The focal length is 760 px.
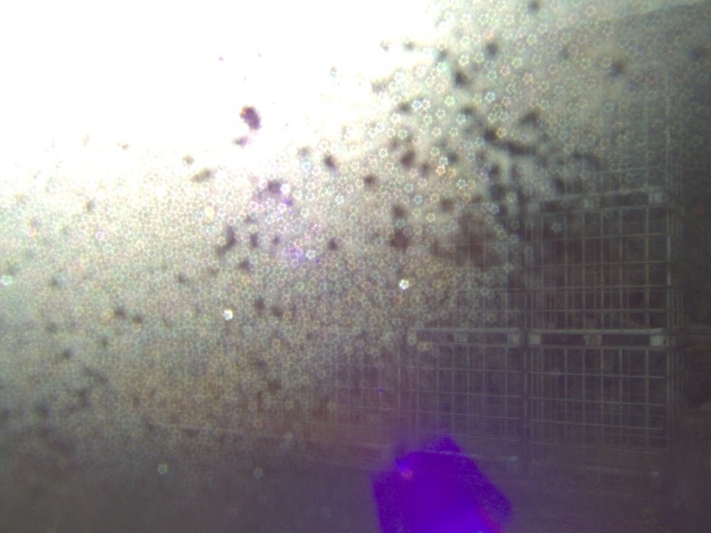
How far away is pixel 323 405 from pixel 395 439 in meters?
1.69

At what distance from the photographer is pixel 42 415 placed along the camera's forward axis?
11.0m

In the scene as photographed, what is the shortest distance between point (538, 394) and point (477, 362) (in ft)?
4.31

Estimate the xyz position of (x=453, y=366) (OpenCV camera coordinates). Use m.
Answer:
(1.08, 1.07, 8.48)

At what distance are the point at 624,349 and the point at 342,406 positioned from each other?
9.68 ft

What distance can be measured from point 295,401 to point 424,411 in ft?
7.19

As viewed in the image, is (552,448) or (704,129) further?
(704,129)

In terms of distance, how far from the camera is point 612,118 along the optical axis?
24.7 ft

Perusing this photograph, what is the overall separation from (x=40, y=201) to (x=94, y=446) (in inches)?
601

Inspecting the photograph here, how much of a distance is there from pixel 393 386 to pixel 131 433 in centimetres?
331

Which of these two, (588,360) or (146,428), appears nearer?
(588,360)

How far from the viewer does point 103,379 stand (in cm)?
1046

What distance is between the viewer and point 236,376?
868 centimetres

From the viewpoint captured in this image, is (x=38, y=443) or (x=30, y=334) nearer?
(x=38, y=443)

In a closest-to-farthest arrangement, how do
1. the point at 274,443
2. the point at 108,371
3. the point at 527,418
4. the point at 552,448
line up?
the point at 527,418 < the point at 552,448 < the point at 274,443 < the point at 108,371

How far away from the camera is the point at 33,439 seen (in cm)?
916

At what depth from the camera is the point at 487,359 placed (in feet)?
28.4

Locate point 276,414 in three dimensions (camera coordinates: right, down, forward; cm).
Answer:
(-103, 187, 993)

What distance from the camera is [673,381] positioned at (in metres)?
7.12

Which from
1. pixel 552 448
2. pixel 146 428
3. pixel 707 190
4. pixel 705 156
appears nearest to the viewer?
pixel 552 448

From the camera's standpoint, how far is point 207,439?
8.72 metres

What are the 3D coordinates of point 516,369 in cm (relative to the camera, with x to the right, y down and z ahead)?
(176, 109, 838)

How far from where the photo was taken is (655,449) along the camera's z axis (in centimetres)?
682
